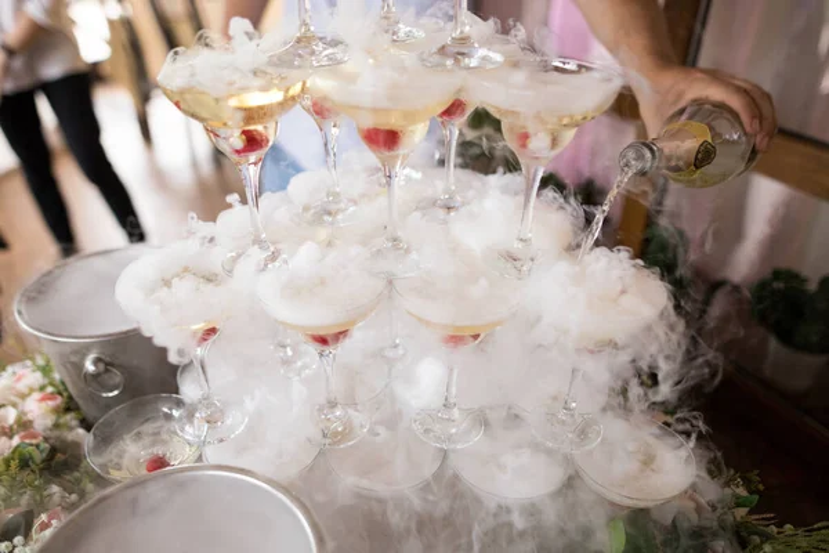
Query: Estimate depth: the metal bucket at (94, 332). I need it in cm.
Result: Approx. 90.4 centimeters.
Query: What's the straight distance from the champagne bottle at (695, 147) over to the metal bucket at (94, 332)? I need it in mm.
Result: Approx. 684 millimeters.
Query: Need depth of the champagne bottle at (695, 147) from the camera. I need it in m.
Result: Approx. 0.861 meters.
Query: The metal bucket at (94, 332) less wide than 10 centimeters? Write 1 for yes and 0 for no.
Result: 0
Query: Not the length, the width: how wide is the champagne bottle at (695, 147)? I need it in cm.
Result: Approx. 9.1 centimeters.
